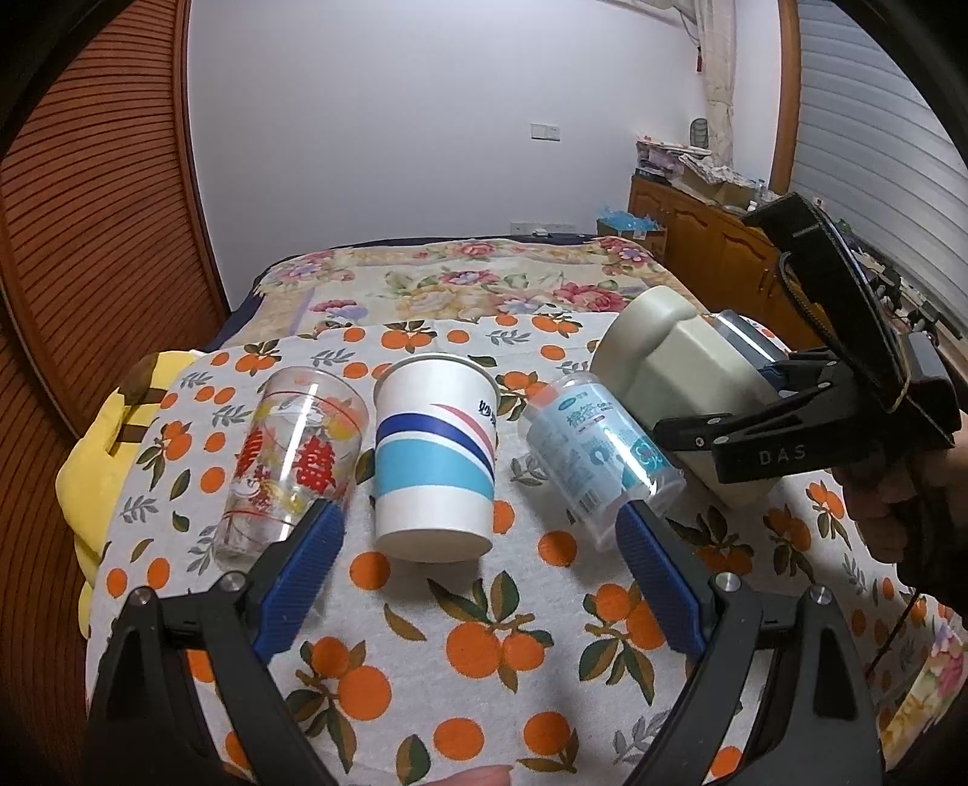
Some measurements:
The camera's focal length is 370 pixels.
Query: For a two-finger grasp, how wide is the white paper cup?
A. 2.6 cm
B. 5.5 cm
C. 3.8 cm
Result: B
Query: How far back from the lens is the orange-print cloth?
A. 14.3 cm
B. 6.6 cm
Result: A
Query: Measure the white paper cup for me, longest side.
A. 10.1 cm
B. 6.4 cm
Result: A
